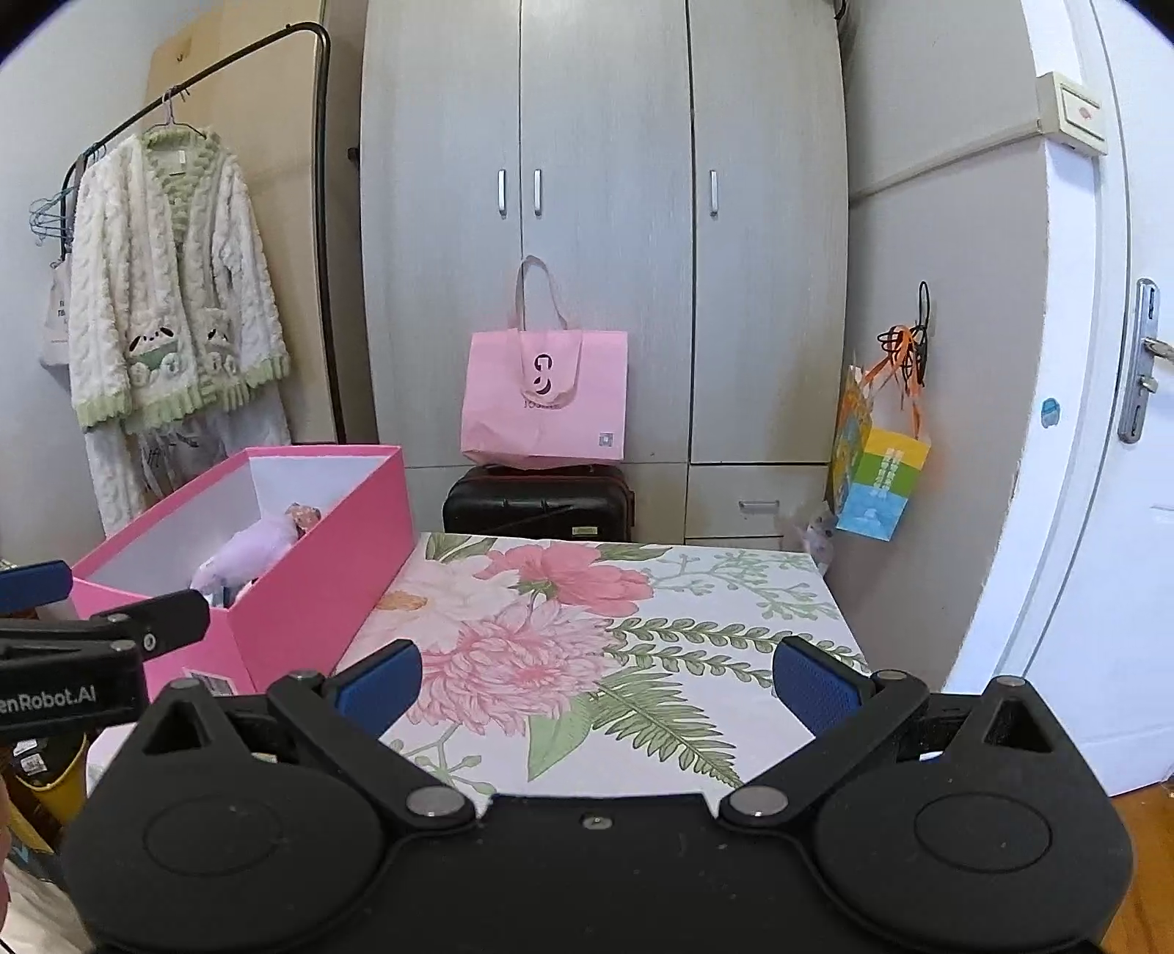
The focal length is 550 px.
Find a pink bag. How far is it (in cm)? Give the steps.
Pixel: (544, 395)
Opposite edges: (468, 358), (627, 368)
Size in pixels = √((627 - 468)² + (368 - 358)²) = 159 px
Physical size ≈ 31.1 cm
Depth = focal length × physical size / size in pixels = 550 × 31.1 / 159 = 107.6 cm
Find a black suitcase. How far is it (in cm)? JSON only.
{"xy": [588, 501], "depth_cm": 100.4}
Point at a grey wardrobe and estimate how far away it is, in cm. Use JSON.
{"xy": [658, 150], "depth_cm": 91.0}
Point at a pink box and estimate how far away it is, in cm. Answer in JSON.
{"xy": [299, 617], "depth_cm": 32.7}
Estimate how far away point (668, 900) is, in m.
0.04
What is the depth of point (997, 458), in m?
0.56
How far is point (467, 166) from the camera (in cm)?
92.0
